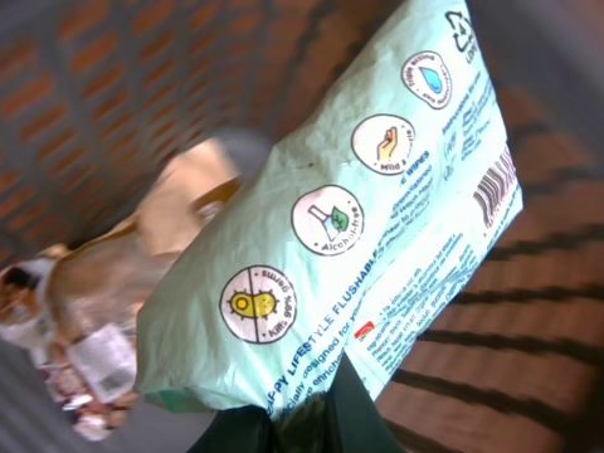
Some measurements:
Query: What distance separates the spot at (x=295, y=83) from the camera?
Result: approximately 12.5 inches
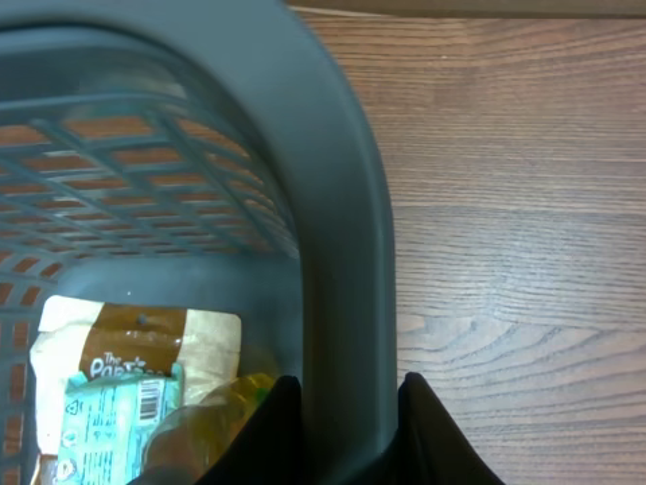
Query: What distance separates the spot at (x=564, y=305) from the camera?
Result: approximately 12.9 inches
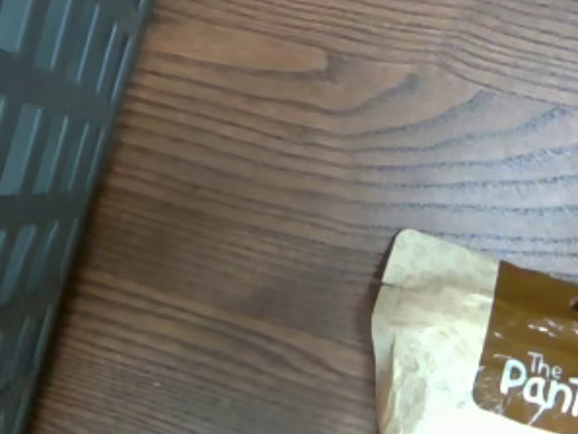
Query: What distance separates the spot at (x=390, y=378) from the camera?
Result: approximately 10.0 inches
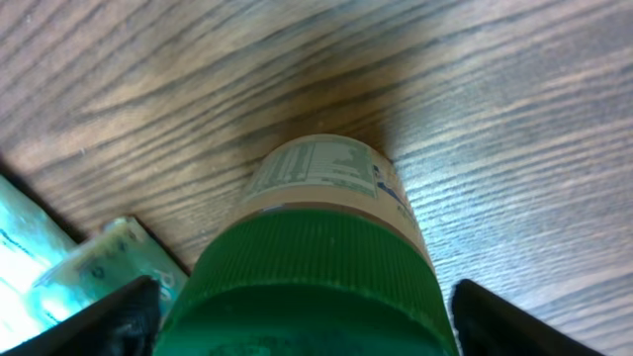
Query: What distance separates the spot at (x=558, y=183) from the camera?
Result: approximately 5.1 inches
